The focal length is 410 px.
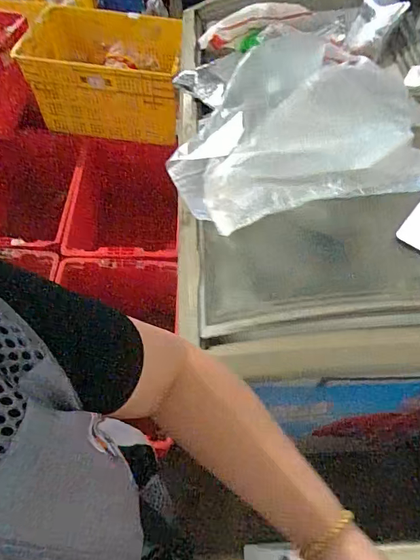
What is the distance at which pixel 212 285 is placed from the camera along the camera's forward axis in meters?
0.732

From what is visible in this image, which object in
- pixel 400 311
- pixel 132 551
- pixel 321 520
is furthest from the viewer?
pixel 400 311

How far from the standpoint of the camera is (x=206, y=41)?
110.9cm

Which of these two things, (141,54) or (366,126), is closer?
(366,126)

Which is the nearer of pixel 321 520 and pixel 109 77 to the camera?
pixel 321 520

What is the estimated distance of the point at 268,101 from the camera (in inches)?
37.97

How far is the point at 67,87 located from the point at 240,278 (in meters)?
1.235

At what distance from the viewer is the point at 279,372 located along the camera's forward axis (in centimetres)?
62.3

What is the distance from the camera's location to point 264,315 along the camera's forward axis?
25.97 inches

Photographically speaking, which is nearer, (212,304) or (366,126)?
(212,304)

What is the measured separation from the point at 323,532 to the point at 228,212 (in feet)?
1.739

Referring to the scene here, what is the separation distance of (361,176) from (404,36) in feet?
1.903

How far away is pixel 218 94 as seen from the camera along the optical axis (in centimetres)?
97.0

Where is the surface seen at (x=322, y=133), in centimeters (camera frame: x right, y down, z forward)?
(23.4, -30.5, 85.3)

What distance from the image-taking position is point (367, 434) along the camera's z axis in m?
0.979

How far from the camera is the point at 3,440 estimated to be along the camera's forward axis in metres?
0.202

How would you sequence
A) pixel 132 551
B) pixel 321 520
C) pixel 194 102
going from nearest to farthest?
pixel 132 551 < pixel 321 520 < pixel 194 102

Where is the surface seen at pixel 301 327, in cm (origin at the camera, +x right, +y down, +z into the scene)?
(14.2, 7.4, 63.3)

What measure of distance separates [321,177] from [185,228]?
27.6cm

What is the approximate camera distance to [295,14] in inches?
46.45

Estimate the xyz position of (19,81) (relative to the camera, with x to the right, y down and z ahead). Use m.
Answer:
(-0.715, -0.743, 1.549)

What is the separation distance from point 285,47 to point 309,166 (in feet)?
1.061

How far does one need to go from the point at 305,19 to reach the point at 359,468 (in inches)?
49.68
